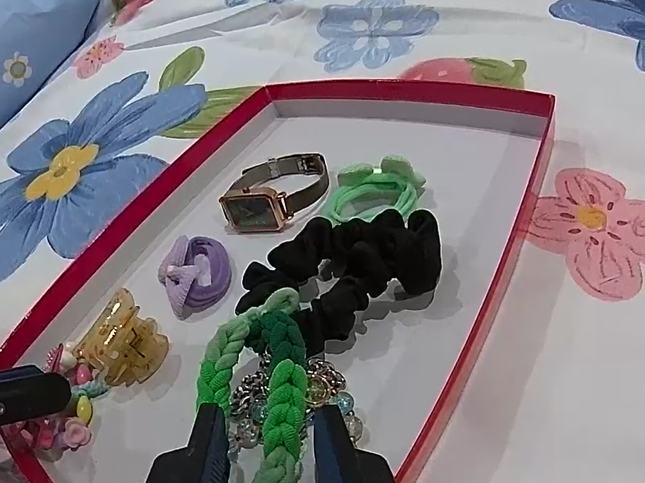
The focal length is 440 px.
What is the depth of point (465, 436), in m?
0.131
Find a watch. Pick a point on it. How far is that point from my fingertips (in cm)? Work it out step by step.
Where the fingertips would meet: at (265, 424), depth ≈ 12.9 cm
Watch: at (254, 207), depth ≈ 23.1 cm
Forward = object depth - fingertip depth = 23.1 - 12.9 = 10.2 cm
Right of the fingertips ≈ -0.5 cm
Down from the fingertips ≈ -8.7 cm
Total distance = √(forward² + right² + down²) = √(10.2² + (-0.5)² + (-8.7)²) = 13.4 cm
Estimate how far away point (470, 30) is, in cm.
26.6
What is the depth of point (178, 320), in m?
0.216
